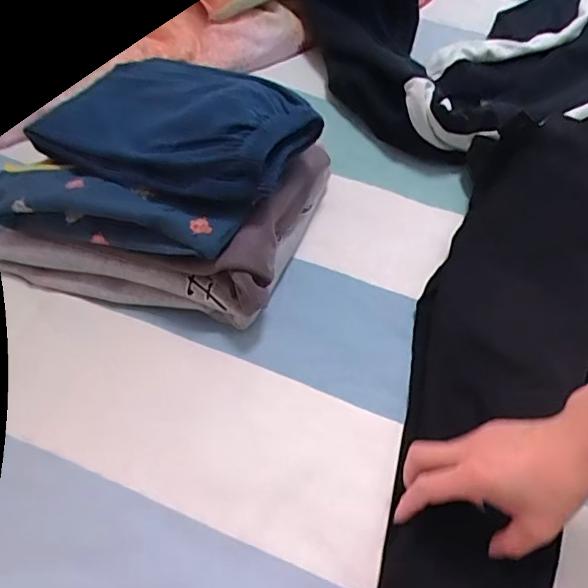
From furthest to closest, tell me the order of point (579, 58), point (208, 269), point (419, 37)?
point (419, 37) > point (579, 58) > point (208, 269)

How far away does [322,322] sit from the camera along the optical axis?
21.53 inches

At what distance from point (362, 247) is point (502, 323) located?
0.590 feet

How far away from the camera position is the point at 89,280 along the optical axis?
1.743 feet

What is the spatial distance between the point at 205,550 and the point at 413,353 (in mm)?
276

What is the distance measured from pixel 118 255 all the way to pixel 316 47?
0.506 meters

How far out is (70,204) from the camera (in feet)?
1.612

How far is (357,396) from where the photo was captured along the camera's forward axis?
0.501 metres

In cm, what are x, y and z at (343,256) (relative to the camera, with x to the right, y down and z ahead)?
(5.9, -4.4, 60.8)

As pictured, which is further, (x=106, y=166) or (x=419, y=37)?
(x=419, y=37)

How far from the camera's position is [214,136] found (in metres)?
0.463

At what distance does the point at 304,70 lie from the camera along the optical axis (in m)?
0.778

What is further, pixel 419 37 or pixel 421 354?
pixel 419 37

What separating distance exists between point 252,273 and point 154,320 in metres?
0.120

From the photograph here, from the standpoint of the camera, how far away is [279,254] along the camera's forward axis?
1.878ft

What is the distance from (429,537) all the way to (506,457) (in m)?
0.097

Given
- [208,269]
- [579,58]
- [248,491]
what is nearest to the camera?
[248,491]

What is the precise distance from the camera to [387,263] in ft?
2.014

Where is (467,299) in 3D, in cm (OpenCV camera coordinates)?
(18.2, 0.6, 53.8)

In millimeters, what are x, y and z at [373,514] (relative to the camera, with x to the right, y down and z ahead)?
(67, 187, 436)

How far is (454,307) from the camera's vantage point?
0.535 meters

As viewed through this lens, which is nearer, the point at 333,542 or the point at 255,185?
the point at 333,542

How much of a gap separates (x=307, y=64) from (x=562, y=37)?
0.413 m
